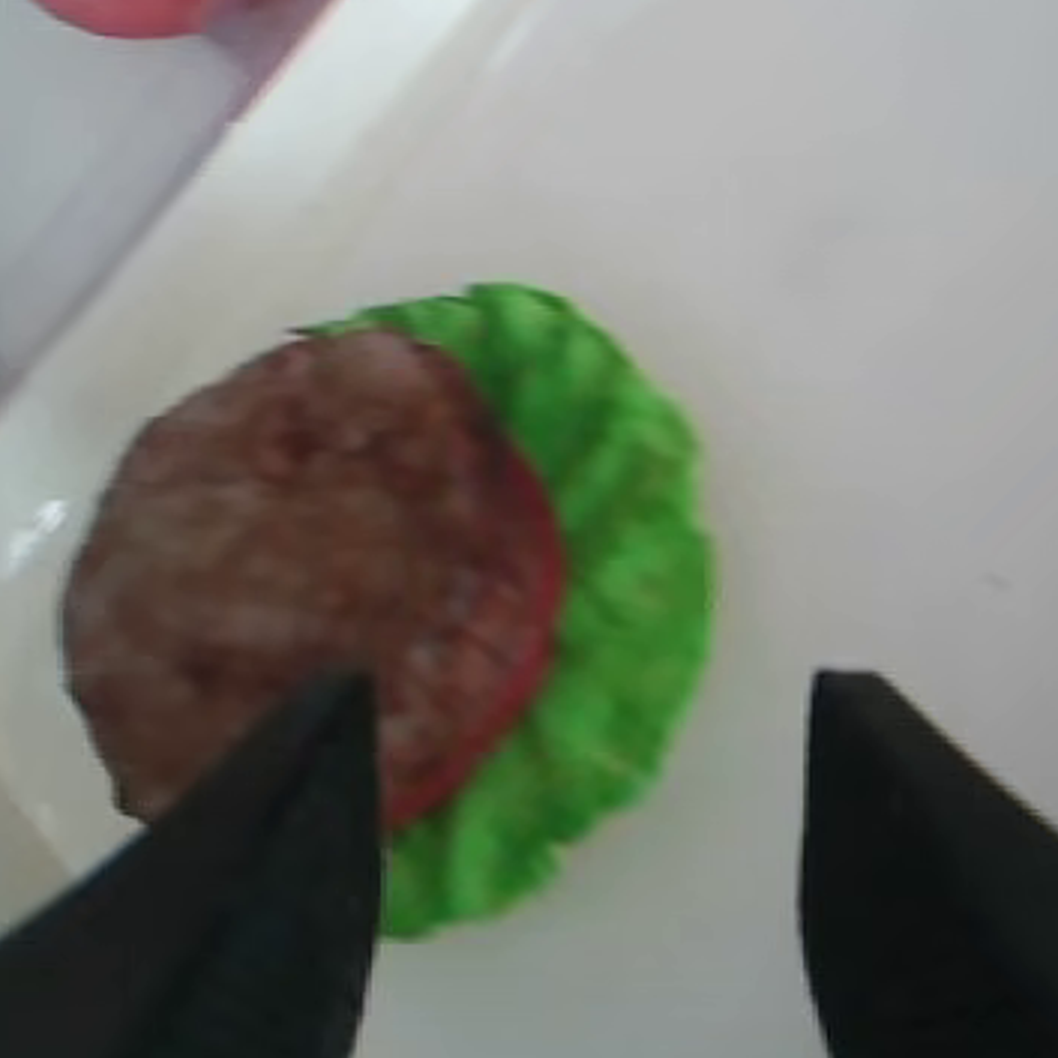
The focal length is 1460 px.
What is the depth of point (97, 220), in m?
0.35
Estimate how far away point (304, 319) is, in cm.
32.1
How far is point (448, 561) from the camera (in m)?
0.25
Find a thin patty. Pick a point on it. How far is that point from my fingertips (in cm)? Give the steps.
Where the fingertips would meet: at (588, 767), depth ≈ 12.2 cm
Thin patty: at (334, 511), depth ≈ 24.6 cm
Forward = object depth − fingertip depth = 24.6 − 12.2 = 12.4 cm
Right of the fingertips ≈ -4.3 cm
Down from the fingertips ≈ -1.8 cm
Straight-line distance = √(forward² + right² + down²) = √(12.4² + (-4.3)² + (-1.8)²) = 13.2 cm
